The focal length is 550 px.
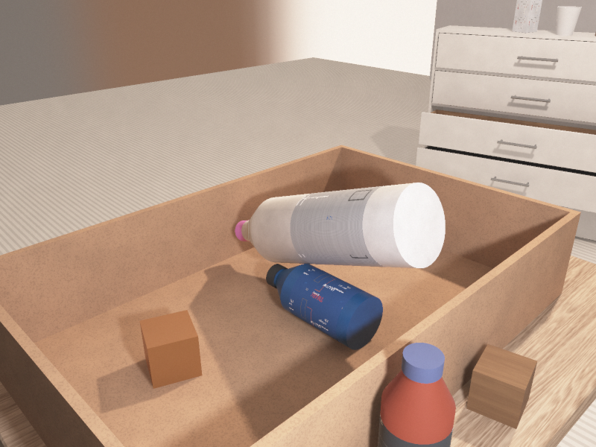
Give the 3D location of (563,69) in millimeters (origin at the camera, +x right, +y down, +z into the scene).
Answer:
(1033, -599, 2129)

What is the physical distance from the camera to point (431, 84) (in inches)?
96.01

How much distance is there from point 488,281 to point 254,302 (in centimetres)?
30.6

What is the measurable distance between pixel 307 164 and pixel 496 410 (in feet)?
1.587

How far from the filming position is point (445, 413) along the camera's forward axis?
0.398 m

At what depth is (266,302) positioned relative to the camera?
2.355 feet

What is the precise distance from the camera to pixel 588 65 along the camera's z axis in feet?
6.817

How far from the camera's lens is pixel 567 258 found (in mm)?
706

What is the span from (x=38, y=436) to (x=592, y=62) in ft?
7.265

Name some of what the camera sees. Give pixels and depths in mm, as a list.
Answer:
- cube (170, 349): 561 mm
- block (501, 385): 516 mm
- bottle (350, 227): 574 mm

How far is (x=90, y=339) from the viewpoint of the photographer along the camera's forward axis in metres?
0.649

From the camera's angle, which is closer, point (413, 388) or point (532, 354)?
point (413, 388)

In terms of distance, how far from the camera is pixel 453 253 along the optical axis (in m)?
0.834

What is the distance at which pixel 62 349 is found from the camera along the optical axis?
631mm

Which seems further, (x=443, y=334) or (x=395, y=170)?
(x=395, y=170)

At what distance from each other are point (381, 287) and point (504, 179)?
1.714 meters

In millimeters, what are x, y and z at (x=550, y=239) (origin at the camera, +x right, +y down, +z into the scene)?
(294, 19, 635)

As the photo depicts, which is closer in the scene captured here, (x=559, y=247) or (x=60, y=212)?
(x=559, y=247)
